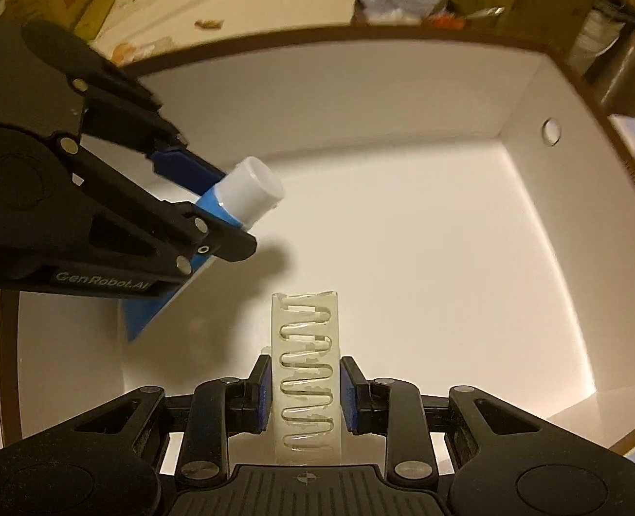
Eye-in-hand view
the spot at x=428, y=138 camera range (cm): 25.8
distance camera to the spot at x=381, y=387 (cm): 9.3
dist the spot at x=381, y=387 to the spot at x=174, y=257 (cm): 7.2
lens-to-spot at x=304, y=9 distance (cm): 87.5
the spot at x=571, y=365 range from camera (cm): 19.8
